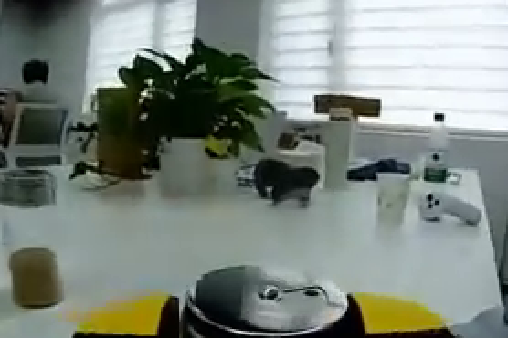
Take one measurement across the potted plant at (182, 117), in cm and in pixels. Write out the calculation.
True size ≈ 29.7 cm
Edges: (137, 133), (259, 93)
Size in pixels = √((259 − 137)² + (133 − 93)²) = 128 px
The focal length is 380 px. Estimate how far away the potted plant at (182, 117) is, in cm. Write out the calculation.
Distance = focal length × true size / size in pixels = 380 × 29.7 / 128 = 88.2 cm
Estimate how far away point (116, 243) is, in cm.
48.6
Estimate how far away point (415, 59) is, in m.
2.103
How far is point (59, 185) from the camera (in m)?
0.822
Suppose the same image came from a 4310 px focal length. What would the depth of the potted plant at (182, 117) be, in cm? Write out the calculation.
Distance = focal length × true size / size in pixels = 4310 × 29.7 / 128 = 1000.1 cm
